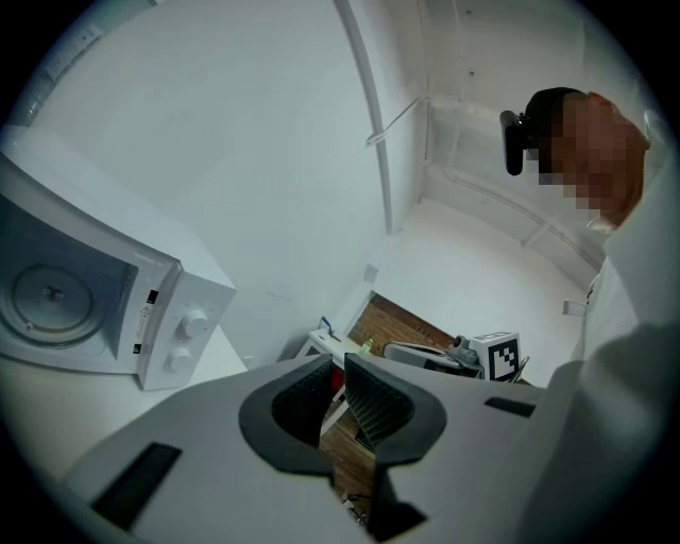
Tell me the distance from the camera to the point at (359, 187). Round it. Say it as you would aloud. one hundred five centimetres
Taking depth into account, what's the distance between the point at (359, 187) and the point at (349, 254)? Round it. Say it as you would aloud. fifty-eight centimetres
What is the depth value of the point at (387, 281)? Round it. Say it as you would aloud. one hundred ninety-nine centimetres
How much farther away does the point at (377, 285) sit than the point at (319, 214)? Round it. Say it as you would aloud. one hundred thirteen centimetres
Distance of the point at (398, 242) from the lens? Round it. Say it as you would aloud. two hundred ten centimetres
